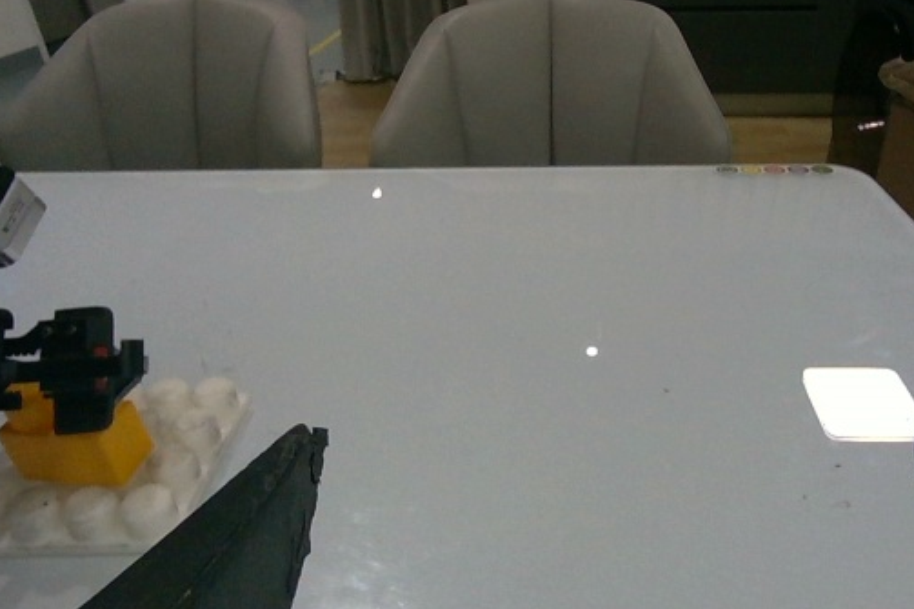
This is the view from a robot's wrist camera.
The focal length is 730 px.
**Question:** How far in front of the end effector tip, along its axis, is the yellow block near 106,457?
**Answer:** about 21.1 centimeters

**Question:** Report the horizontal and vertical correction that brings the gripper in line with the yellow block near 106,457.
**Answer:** left 23.9 centimeters, then down 21.4 centimeters

